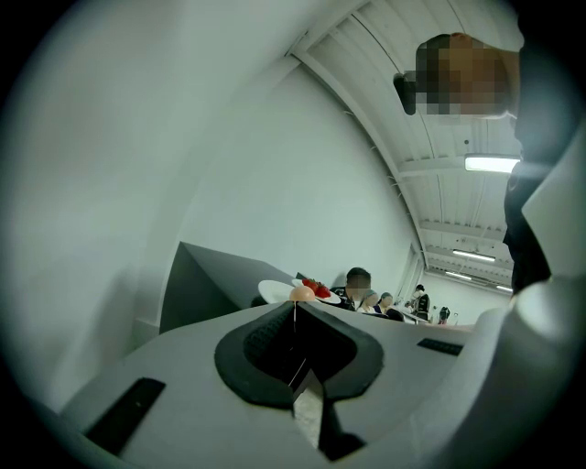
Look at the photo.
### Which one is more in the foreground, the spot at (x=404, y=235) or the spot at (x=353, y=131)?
The spot at (x=353, y=131)

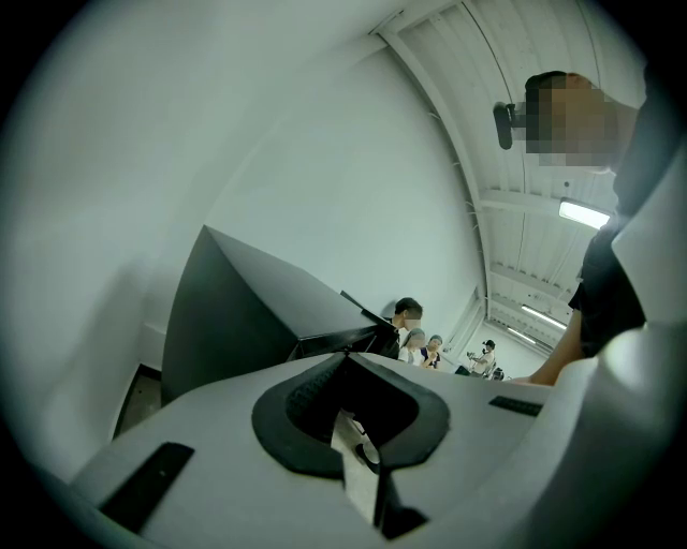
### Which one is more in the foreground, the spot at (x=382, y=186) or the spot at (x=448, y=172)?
The spot at (x=382, y=186)

